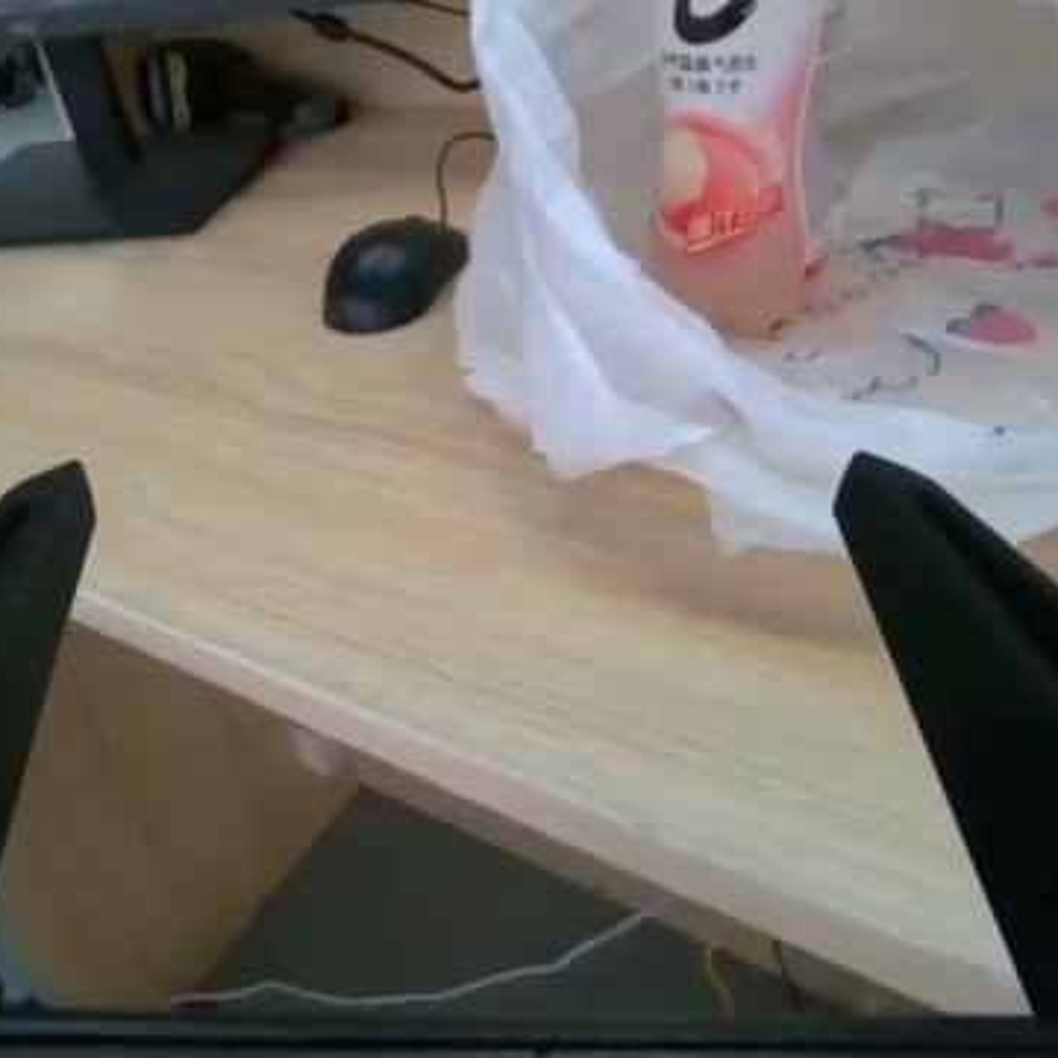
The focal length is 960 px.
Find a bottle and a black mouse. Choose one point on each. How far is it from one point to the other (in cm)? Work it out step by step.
Bottle: pixel (742, 207), depth ~ 35.1 cm
Black mouse: pixel (395, 265), depth ~ 44.5 cm
Offset across the image ~ 12.8 cm
Depth offset = 44.5 - 35.1 = 9.4 cm
Straight-line distance = sqrt(offset across the image**2 + depth offset**2) = sqrt(12.8**2 + 9.4**2) = 15.9 cm
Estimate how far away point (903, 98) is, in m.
0.45
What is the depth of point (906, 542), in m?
0.11
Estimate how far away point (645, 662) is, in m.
0.26
